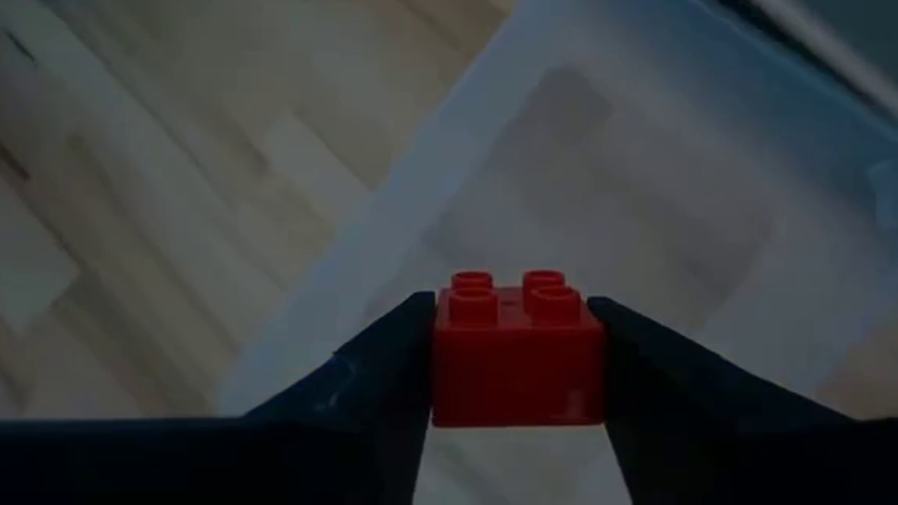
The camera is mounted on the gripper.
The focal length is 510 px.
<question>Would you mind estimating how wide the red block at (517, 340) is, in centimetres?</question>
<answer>2.9</answer>
